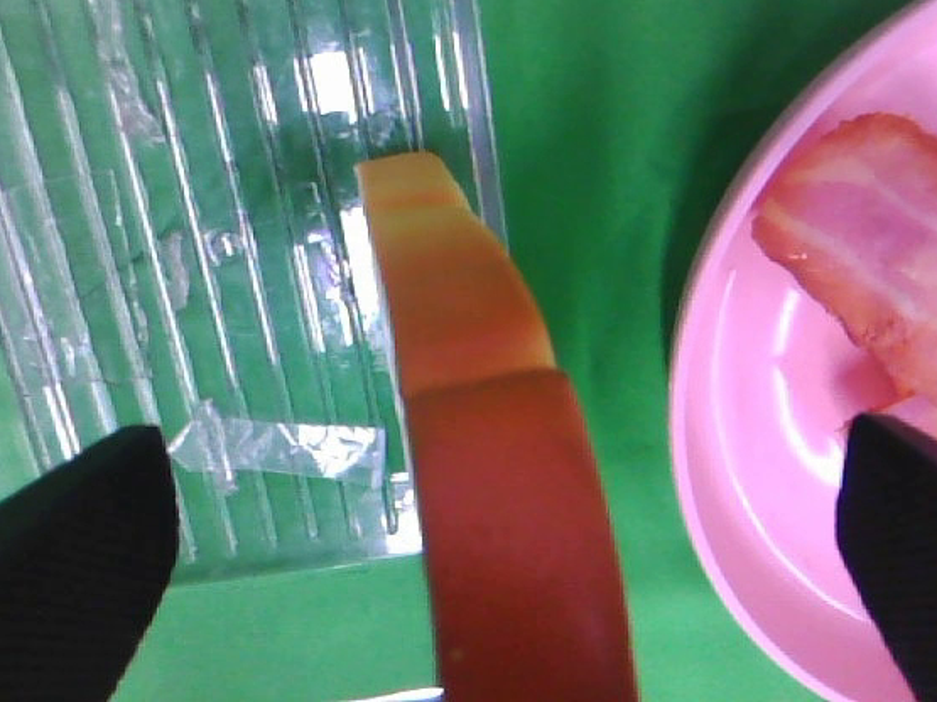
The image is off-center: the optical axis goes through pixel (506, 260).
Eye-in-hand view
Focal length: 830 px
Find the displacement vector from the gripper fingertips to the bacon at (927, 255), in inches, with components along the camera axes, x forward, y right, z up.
2.4, 3.6, 1.3

